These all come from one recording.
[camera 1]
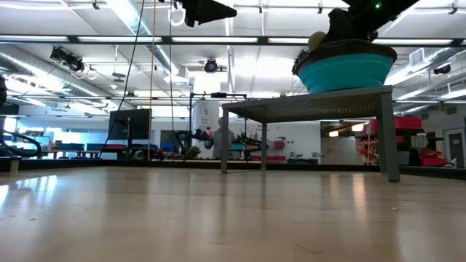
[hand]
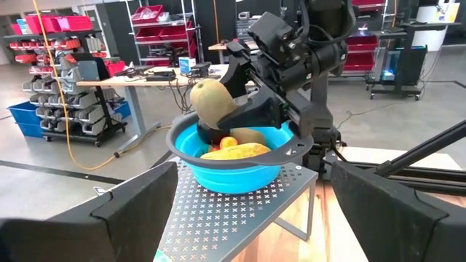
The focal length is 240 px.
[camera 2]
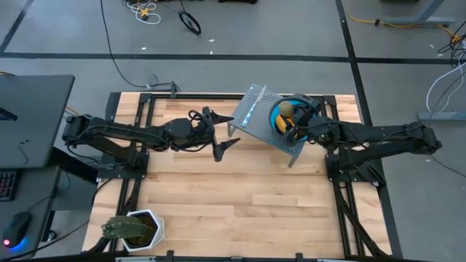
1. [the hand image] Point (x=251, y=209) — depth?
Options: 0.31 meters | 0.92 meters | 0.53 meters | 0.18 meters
0.31 meters
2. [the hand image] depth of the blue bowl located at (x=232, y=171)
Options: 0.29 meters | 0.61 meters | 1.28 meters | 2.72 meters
0.29 meters
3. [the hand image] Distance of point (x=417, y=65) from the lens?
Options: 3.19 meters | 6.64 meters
3.19 meters
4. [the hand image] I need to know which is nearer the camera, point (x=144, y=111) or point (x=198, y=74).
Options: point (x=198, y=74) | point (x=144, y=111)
point (x=198, y=74)
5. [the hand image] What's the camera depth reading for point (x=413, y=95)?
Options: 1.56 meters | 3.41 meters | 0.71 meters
3.41 meters
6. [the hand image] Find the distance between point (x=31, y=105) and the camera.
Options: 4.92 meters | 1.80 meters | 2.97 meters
2.97 meters
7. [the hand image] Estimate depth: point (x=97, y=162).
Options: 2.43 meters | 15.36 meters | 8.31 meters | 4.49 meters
2.43 meters
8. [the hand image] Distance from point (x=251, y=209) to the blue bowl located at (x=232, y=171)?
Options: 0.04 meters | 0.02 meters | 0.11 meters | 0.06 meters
0.06 meters
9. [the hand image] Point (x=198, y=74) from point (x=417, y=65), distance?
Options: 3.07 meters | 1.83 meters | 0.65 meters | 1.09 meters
3.07 meters
